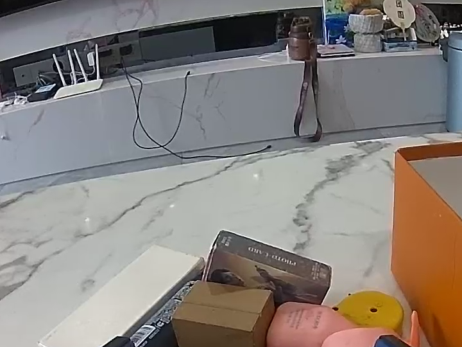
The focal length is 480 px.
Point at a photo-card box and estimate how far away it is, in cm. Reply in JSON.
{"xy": [268, 267], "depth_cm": 33.1}
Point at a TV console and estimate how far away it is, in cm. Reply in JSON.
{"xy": [225, 104], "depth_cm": 179.1}
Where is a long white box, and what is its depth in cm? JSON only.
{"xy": [124, 299], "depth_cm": 37.7}
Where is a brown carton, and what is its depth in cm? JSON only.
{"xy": [223, 338], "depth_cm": 30.1}
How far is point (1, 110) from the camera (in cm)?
175.4
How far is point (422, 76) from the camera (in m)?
1.798
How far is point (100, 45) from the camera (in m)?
1.856
